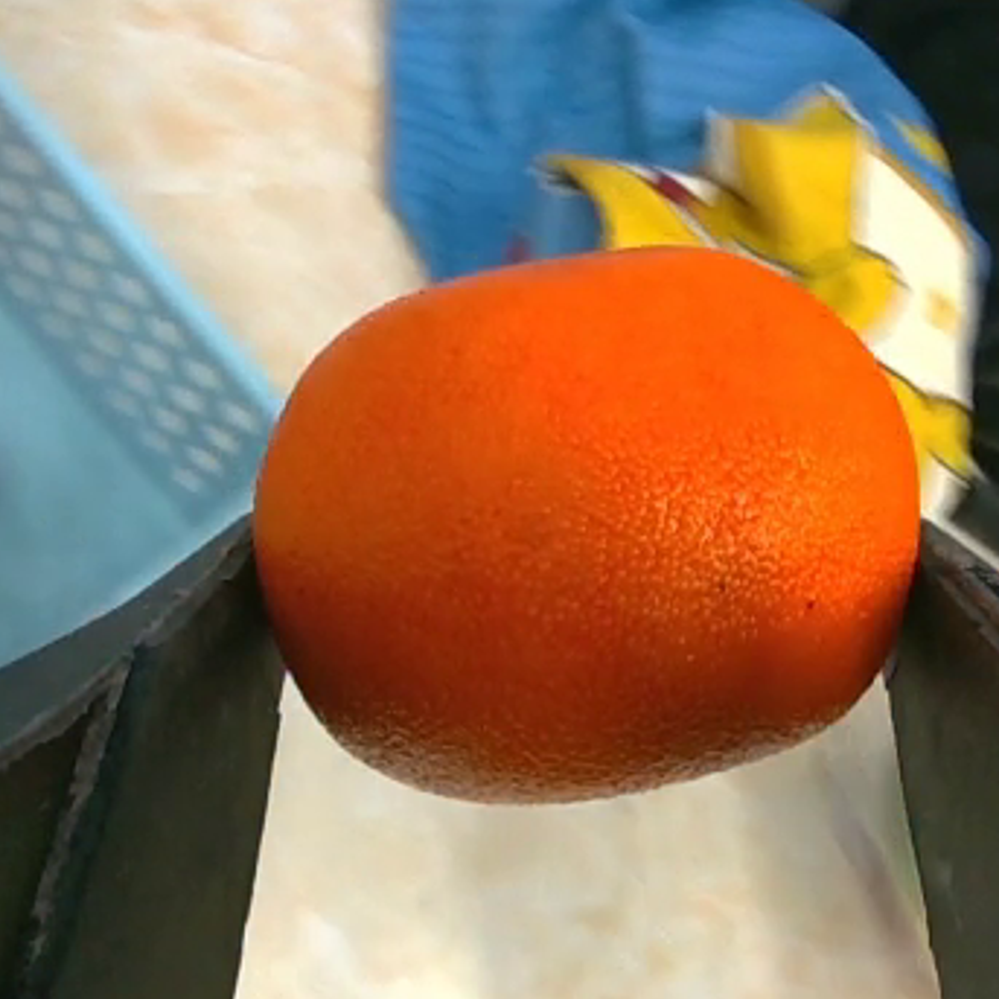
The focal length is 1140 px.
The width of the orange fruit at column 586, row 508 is 7.0 cm.
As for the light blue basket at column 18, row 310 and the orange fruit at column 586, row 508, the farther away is the light blue basket.
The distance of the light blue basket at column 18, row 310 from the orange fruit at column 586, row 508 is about 28.7 cm.
